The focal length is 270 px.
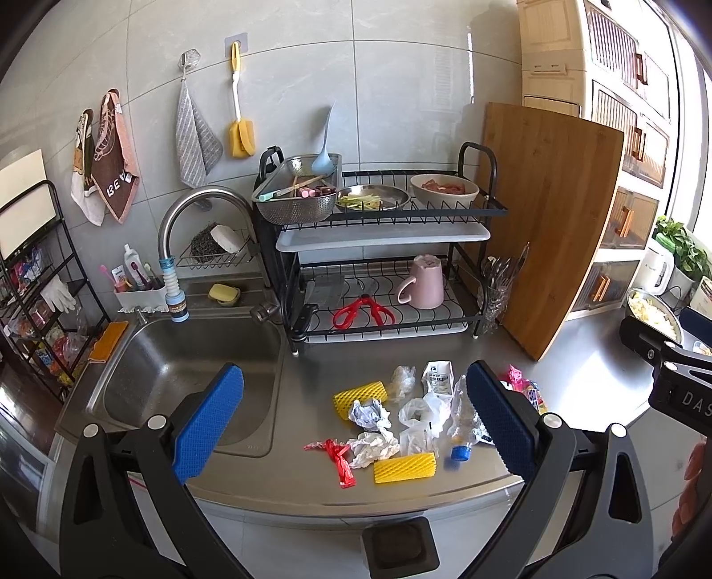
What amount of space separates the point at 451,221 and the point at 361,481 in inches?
18.03

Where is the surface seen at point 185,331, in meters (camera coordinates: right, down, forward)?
(-0.518, 0.132, 0.708)

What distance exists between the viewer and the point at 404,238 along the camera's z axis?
42.0 cm

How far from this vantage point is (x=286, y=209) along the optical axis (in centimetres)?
32.2

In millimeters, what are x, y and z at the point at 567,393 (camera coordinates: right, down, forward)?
(440, 222, 416)

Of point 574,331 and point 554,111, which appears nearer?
point 554,111

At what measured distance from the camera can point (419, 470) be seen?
1.080 ft

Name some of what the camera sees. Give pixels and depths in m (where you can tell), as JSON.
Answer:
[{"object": "black dish rack", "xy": [383, 267], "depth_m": 0.729}, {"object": "sink", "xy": [187, 370], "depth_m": 0.761}, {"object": "steel counter", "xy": [592, 365]}, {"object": "clear plastic bag", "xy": [418, 412]}, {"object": "red wrapper strip", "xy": [336, 454], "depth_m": 0.366}]

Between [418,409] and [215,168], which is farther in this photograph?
[215,168]

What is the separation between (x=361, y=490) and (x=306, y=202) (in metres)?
0.417

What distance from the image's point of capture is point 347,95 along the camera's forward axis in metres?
0.481

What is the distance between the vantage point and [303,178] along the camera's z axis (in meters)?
0.523

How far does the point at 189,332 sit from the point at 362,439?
62.1 centimetres

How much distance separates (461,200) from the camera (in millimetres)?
421

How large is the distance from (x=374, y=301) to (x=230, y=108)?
0.566 meters

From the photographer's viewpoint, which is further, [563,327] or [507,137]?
[563,327]

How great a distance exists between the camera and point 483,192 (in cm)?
45.7

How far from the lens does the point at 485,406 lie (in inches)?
3.58
